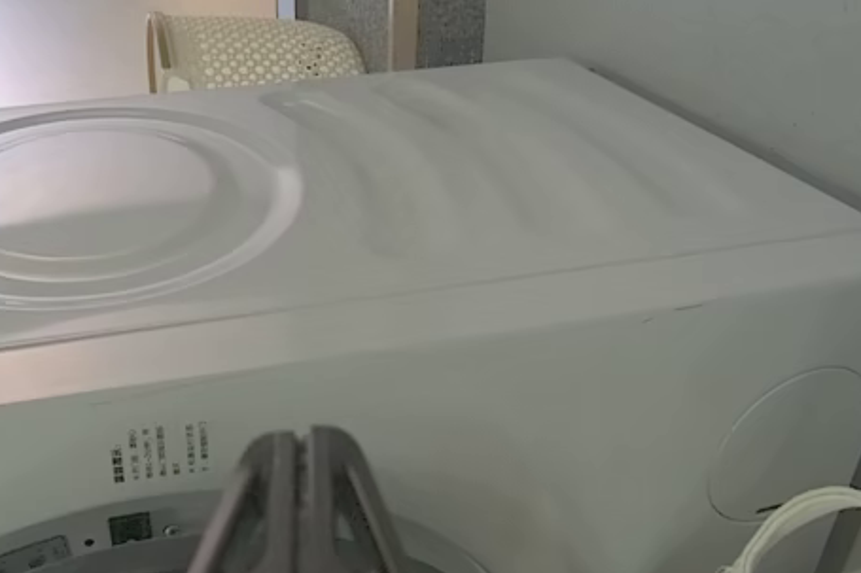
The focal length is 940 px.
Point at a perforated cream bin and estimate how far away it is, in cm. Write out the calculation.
Pixel: (252, 52)
Edges: (146, 52), (358, 52)
Apparent span = 358 - 146 = 212 px
Real span ≈ 24.0 cm
Depth = focal length · real span / apparent span = 940 · 24.0 / 212 = 106.4 cm
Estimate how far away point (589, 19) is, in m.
0.921
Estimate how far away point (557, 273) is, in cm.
51.2
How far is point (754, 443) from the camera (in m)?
0.548
